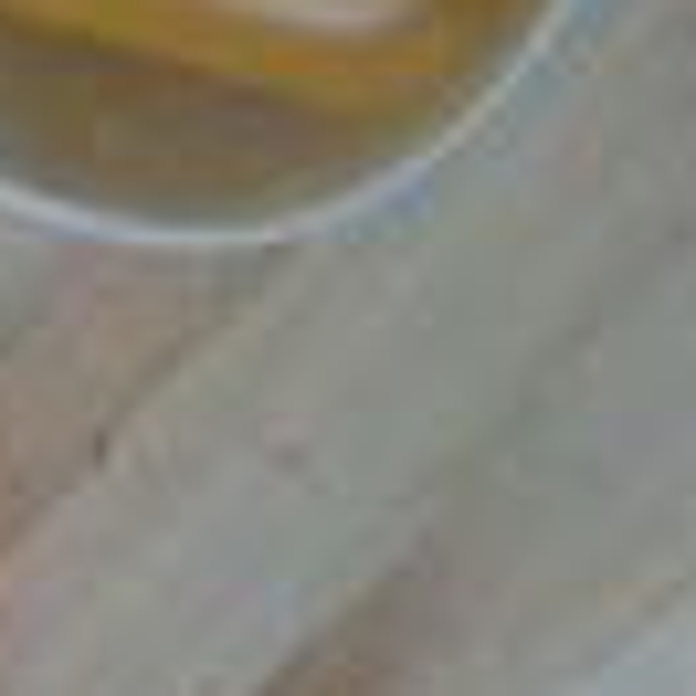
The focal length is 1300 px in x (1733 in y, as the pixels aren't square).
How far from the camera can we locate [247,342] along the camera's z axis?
0.25 metres

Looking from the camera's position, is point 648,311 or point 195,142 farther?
point 648,311

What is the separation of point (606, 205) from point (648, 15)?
3.0 centimetres

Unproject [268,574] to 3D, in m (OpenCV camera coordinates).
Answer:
(-0.017, 0.037, 0.286)

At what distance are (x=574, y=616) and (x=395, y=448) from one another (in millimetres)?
64

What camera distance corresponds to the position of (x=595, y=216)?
0.797ft

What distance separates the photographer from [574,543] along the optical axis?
0.29 meters

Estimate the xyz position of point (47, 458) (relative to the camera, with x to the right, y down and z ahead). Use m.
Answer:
(-0.059, 0.017, 0.264)

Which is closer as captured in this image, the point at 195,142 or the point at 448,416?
the point at 195,142

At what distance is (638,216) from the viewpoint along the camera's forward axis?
244 mm

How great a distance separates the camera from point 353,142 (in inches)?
7.02

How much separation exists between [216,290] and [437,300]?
1.65 inches

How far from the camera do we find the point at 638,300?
25.6cm

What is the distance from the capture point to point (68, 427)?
0.26 meters

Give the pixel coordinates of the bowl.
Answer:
(79, 131)

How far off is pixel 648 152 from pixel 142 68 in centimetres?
10.0

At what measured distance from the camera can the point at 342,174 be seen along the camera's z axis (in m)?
0.18
